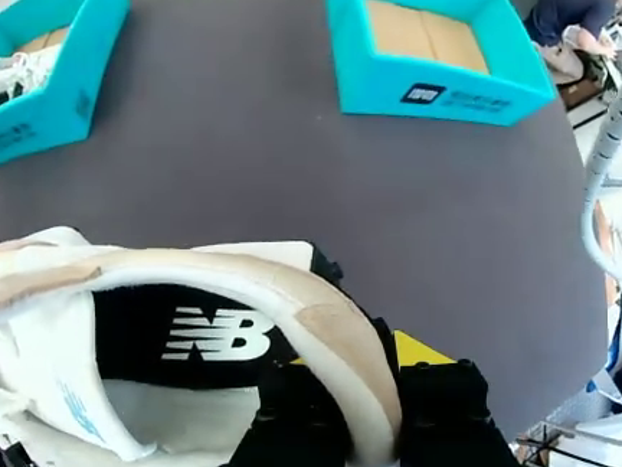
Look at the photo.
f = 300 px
camera depth of the spot at pixel (x=393, y=19): 48.4 cm.
estimated 3D distance, the spot at pixel (x=186, y=228) to the spot at pixel (x=295, y=325): 33.8 cm.
the spot at pixel (x=285, y=314) depth estimate: 7.9 cm.
closer one (the spot at pixel (x=295, y=325), the spot at pixel (x=293, y=65)): The spot at pixel (x=295, y=325).
distance camera to the spot at pixel (x=186, y=228): 37.4 cm.
